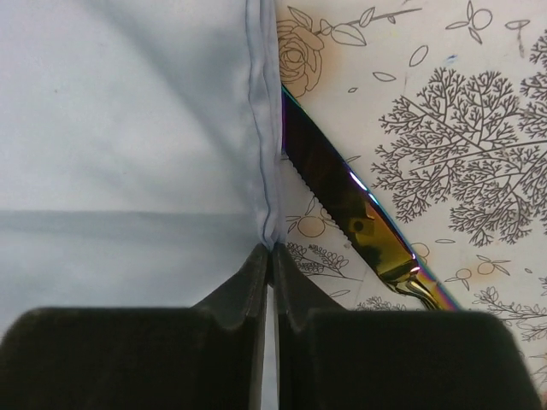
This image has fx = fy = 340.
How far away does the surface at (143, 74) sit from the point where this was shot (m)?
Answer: 0.123 m
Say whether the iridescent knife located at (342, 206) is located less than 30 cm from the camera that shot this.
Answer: yes
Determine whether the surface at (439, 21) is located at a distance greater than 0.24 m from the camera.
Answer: no
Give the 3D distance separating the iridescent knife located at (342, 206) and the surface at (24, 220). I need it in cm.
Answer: 15.0 cm
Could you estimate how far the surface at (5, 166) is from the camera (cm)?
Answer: 14.9 cm
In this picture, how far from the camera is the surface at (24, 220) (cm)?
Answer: 16.0 cm
